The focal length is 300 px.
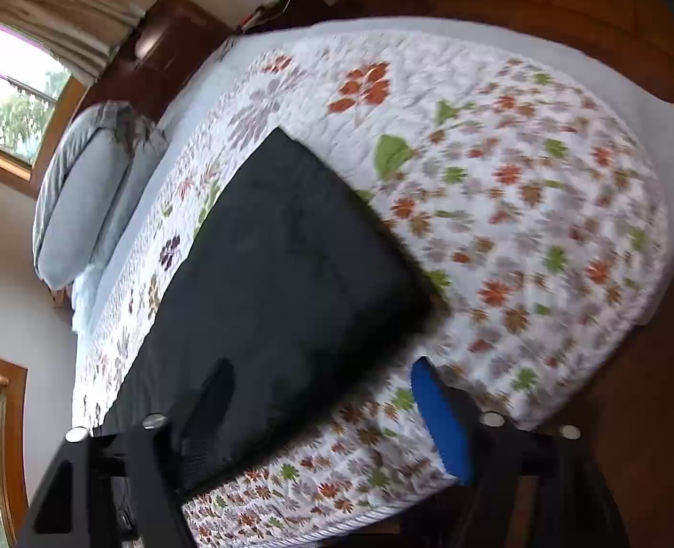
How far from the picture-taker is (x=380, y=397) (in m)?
0.148

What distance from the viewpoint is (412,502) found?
5.00 inches

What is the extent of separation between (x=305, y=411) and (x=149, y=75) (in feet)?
6.647

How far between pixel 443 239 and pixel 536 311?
59 mm

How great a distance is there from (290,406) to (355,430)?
1.59 inches

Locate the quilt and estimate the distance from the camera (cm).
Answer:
[538,197], 11.9 cm

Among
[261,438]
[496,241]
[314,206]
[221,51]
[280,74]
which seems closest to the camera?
[496,241]

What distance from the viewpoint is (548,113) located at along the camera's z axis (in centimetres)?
12.0

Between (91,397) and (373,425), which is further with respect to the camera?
(91,397)

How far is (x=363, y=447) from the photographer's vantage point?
147 mm

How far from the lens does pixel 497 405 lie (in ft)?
0.374

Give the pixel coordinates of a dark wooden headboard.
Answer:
(163, 37)

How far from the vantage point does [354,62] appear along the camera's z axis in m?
0.251

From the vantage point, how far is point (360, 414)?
0.153 metres

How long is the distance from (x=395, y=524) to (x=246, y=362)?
145mm

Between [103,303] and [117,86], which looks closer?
[103,303]

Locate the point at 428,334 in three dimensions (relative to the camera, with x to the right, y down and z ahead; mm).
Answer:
(45, 30, 139)

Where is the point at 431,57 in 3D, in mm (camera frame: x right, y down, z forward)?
(82, -182, 191)

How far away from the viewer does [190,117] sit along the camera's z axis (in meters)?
0.750

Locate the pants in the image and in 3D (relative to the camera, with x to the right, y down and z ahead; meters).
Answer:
[284, 282], at (-0.032, 0.005, 0.178)
